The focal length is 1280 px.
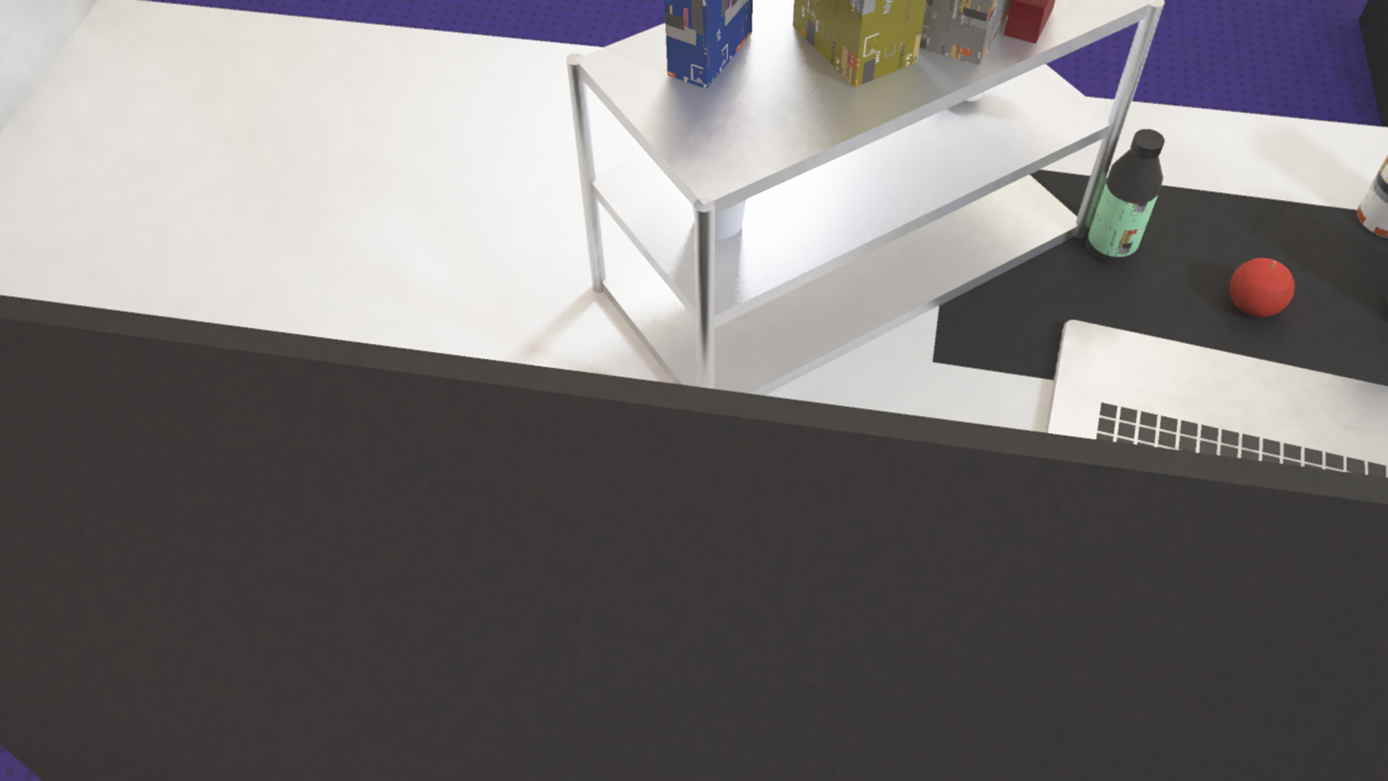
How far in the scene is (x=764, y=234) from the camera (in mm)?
1194

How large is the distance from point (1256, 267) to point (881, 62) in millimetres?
484

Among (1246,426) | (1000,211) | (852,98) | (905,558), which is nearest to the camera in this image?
(905,558)

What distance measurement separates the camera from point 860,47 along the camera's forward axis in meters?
1.066

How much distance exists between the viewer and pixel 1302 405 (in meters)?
1.248

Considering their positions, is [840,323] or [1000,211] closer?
[840,323]

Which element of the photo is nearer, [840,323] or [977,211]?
[840,323]

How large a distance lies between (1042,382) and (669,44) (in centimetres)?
50.7

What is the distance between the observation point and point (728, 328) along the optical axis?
4.301ft

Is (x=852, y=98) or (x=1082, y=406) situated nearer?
(x=852, y=98)

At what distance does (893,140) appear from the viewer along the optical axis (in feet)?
4.162

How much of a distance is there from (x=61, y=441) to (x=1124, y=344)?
98.0cm

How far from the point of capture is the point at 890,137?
127.1 cm

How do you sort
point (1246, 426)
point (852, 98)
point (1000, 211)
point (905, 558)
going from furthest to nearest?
point (1000, 211), point (1246, 426), point (852, 98), point (905, 558)

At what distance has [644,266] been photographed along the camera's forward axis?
1364mm

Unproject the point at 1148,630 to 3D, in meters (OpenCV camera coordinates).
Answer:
(0.338, 0.179, 0.955)

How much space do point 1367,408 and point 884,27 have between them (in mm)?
615

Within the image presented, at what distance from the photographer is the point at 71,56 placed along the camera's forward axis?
1613mm

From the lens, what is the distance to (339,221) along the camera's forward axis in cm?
143.3

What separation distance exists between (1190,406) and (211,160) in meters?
1.110

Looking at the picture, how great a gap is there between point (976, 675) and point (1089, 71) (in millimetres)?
2214

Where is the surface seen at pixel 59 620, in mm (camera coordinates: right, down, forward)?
(-652, 237, 1322)

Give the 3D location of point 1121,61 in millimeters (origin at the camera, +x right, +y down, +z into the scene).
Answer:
(984, -756, 2957)
